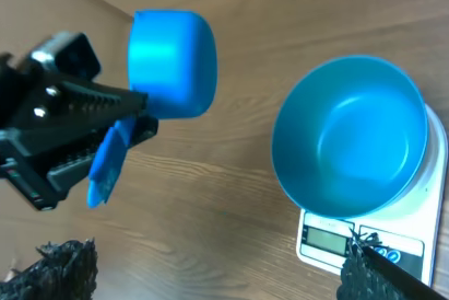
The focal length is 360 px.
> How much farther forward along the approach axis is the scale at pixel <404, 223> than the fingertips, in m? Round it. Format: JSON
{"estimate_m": 0.22}
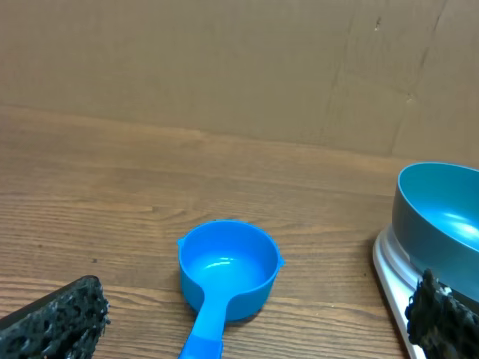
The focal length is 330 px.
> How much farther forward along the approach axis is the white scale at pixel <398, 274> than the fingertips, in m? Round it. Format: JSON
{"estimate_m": 0.17}
